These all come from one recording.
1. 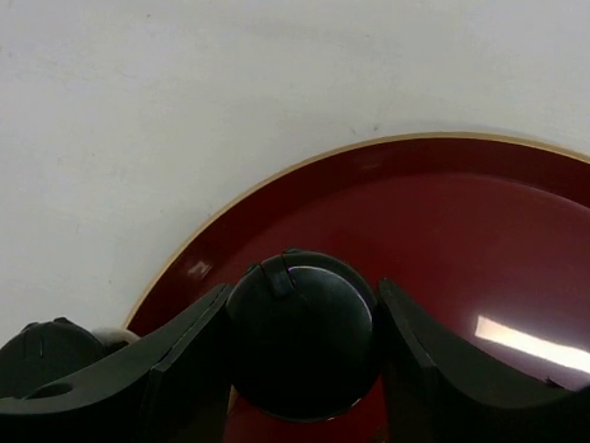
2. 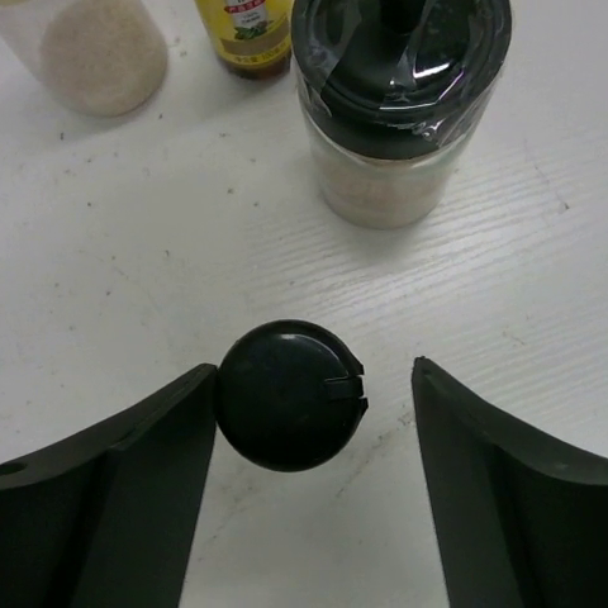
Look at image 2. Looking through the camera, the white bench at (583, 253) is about 236 millimetres away.
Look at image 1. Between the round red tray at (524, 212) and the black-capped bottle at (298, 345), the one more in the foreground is the black-capped bottle.
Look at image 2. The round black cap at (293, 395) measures 40 millimetres across.
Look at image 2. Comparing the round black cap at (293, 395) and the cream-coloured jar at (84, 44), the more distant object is the cream-coloured jar.
